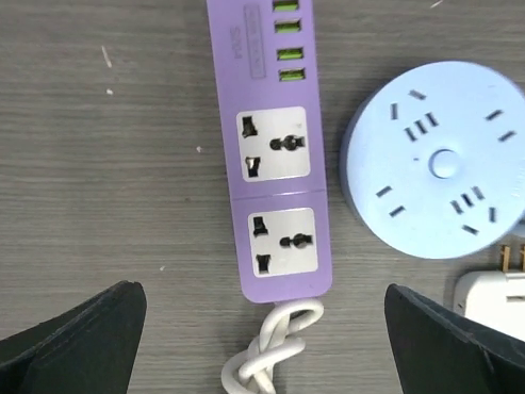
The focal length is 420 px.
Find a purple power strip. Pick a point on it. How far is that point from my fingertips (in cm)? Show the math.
Where the fingertips would meet: pixel (264, 291), depth ≈ 14.9 cm
Purple power strip: pixel (262, 19), depth ≈ 19.2 cm
Ahead = object depth − fingertip depth = 19.2 − 14.9 = 4.3 cm
Right of the fingertips ≈ -0.2 cm
Down from the fingertips ≈ -12.0 cm
Total distance = √(ahead² + right² + down²) = √(4.3² + (-0.2)² + (-12.0)²) = 12.7 cm
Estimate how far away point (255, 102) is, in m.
0.20
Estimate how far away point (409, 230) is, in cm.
21.8
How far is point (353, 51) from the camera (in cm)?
22.6
